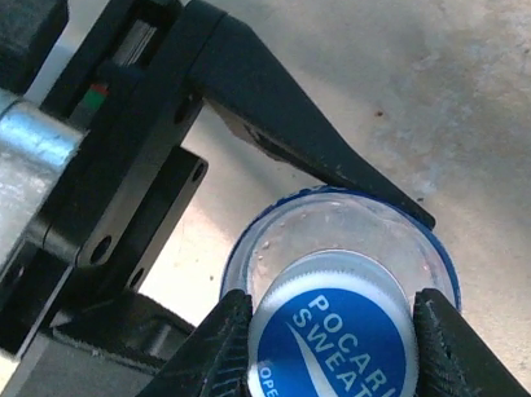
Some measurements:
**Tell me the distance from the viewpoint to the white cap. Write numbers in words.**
eight centimetres

